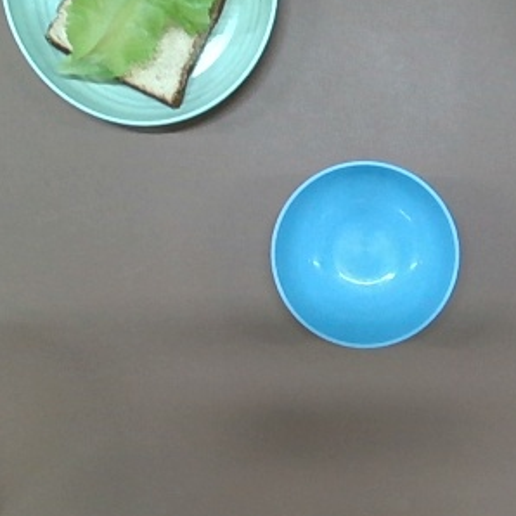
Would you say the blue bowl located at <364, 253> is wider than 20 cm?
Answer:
nope
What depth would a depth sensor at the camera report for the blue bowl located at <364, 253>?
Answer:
53.1 cm
